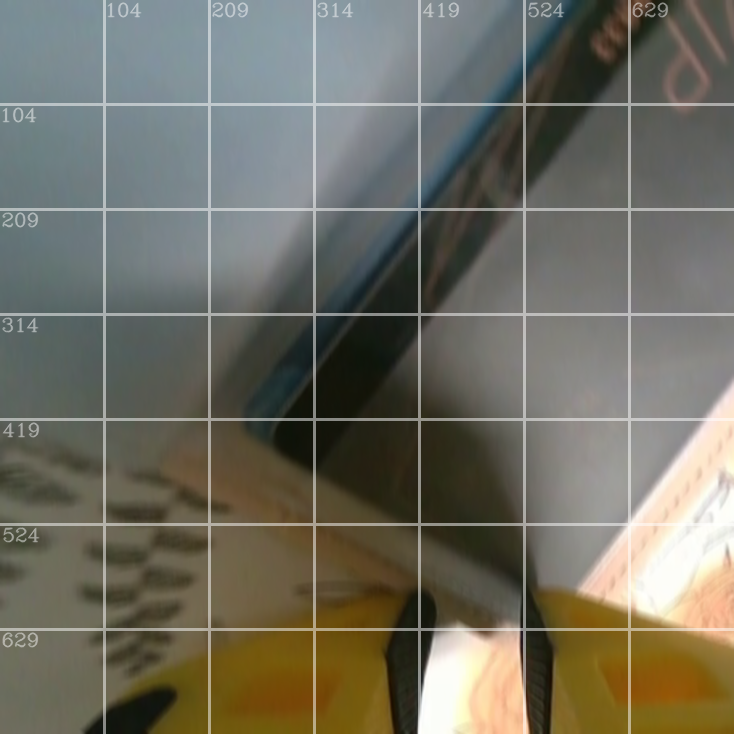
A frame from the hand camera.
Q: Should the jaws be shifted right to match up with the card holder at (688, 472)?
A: yes
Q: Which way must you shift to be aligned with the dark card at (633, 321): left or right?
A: right
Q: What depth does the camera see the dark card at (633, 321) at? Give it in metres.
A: around 0.095 meters
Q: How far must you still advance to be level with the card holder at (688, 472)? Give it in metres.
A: around 0.025 meters
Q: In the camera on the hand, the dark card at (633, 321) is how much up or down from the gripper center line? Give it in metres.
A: 0.039 meters up
